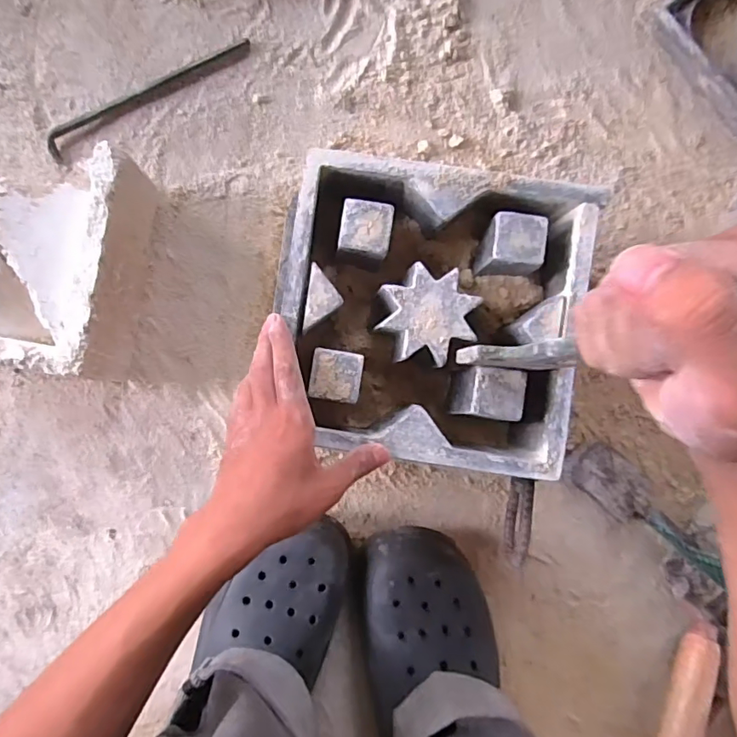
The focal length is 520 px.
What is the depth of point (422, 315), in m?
0.392
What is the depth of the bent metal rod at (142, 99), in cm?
52.2
